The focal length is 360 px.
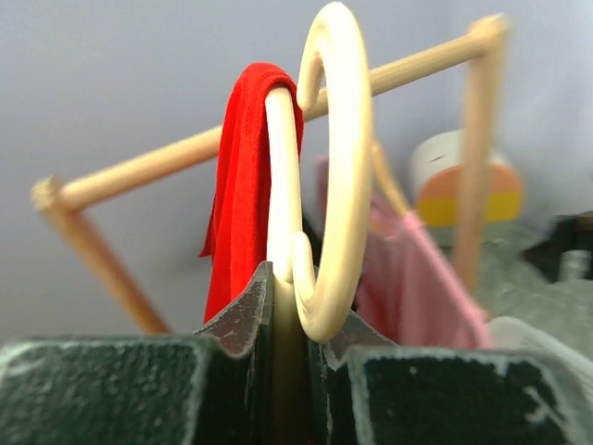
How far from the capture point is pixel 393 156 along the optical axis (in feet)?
3.29

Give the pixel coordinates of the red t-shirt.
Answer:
(236, 185)

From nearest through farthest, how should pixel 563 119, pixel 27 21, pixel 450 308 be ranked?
pixel 450 308 < pixel 27 21 < pixel 563 119

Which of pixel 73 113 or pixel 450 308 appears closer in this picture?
pixel 450 308

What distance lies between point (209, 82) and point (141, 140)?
162mm

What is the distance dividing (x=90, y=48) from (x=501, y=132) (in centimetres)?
87.8

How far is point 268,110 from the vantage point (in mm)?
172

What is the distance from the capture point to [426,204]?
840 millimetres

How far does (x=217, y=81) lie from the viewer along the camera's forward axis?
66.2cm

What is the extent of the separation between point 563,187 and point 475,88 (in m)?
0.53

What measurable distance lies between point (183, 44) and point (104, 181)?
0.39 m

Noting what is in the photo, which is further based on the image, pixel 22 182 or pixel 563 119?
pixel 563 119

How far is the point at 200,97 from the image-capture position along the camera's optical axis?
0.66 m

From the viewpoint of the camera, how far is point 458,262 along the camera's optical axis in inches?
26.10

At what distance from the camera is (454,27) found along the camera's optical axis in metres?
0.84

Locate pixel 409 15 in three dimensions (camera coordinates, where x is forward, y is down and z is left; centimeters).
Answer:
(80.6, -47.0, -25.5)

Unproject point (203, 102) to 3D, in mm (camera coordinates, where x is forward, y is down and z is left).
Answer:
(665, -226, 169)

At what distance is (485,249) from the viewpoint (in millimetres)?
904
